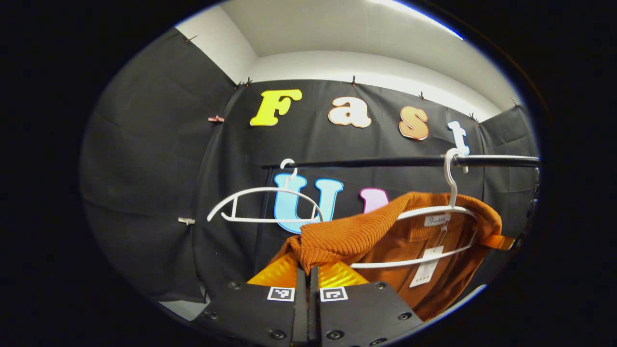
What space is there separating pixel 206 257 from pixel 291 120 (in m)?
1.109

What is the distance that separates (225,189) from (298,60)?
6.793 feet

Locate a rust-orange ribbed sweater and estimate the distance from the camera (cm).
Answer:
(366,236), 11.6 cm

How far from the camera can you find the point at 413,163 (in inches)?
7.71

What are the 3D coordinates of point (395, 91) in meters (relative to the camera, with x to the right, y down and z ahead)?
(0.610, -0.671, 0.793)

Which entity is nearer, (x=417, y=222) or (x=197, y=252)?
(x=417, y=222)

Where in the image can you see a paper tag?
(425, 272)

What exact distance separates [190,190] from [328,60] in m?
2.146

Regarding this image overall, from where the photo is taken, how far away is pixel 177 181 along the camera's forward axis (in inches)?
24.25

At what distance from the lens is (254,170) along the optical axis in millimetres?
778

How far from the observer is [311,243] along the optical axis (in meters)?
0.112

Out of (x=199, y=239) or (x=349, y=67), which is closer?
(x=199, y=239)

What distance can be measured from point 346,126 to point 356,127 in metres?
0.058

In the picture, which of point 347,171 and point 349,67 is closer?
point 347,171

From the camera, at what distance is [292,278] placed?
0.078 meters

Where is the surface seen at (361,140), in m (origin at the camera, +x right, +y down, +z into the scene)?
(0.274, -0.208, 0.735)

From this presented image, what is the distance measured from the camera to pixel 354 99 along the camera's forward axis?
818 mm

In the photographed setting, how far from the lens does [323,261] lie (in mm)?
98

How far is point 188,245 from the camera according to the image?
634 millimetres

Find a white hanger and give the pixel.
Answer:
(452, 186)

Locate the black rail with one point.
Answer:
[385, 163]
